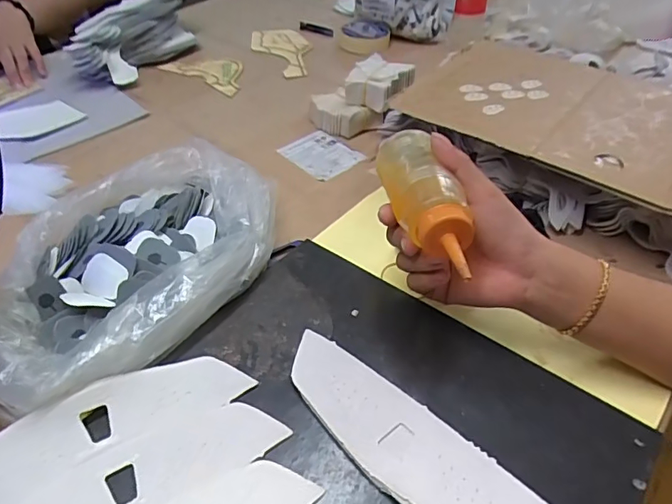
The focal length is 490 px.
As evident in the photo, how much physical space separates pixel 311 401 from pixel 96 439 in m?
0.142

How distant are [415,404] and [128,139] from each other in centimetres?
50.3

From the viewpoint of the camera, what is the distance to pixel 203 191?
46.2cm

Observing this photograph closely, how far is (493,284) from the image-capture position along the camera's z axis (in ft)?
1.163

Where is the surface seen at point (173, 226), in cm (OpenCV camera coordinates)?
(-15.1, -2.3, 45.2)

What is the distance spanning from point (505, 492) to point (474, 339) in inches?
4.51

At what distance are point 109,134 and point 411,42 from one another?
1.668 feet

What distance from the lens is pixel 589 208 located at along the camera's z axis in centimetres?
49.1

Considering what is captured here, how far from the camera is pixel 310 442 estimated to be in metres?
0.320

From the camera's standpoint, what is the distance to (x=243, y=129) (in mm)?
640

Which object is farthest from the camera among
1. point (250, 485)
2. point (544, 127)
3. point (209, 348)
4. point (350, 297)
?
point (544, 127)

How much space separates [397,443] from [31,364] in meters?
0.242

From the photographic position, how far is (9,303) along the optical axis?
35.9 centimetres

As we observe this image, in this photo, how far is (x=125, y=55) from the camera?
0.760 metres

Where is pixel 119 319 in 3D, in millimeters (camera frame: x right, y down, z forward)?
(-152, 47, 342)

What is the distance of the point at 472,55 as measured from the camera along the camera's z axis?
62.1 cm

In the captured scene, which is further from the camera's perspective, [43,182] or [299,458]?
[43,182]

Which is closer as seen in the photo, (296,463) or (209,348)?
(296,463)

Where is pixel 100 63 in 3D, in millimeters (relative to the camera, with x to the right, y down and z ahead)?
(-347, -279, 716)

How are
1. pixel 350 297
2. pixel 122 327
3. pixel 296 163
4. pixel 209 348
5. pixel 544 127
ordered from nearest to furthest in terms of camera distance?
pixel 122 327, pixel 209 348, pixel 350 297, pixel 544 127, pixel 296 163

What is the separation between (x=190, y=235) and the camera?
0.432 m

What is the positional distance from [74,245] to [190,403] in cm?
19.3

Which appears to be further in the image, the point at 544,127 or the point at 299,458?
the point at 544,127
